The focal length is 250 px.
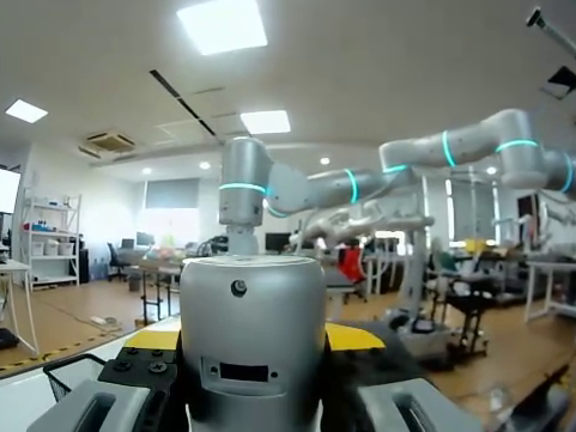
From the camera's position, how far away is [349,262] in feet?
12.81

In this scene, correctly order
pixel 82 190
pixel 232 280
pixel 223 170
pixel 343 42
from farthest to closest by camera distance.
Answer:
pixel 82 190 → pixel 343 42 → pixel 223 170 → pixel 232 280

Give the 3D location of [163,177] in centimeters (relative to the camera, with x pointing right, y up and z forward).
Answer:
(-282.1, 88.8, 525.1)

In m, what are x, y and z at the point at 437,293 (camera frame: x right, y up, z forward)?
(1.628, -0.817, 2.296)

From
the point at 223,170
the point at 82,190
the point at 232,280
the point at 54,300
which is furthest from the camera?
the point at 82,190

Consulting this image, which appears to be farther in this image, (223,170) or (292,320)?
(223,170)

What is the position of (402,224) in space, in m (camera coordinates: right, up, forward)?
(0.914, -0.065, 1.868)

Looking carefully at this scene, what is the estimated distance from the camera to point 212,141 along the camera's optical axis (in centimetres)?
395.7

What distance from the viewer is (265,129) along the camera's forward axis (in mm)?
3507

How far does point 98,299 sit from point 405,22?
4.99 m

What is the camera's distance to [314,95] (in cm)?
267.0

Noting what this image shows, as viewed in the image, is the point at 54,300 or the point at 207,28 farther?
the point at 54,300

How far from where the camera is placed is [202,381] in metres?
0.07

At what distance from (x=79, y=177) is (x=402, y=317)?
592.2 cm

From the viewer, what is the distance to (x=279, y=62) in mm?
2098

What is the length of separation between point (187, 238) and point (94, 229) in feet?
7.10

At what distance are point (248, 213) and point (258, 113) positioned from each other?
9.359 feet

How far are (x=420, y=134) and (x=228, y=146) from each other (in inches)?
151.91

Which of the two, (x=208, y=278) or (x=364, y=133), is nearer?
(x=208, y=278)

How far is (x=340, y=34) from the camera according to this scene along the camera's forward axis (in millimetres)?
1685

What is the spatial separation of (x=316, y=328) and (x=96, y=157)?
5502 mm

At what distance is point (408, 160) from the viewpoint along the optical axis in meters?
0.68

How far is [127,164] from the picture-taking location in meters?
4.27
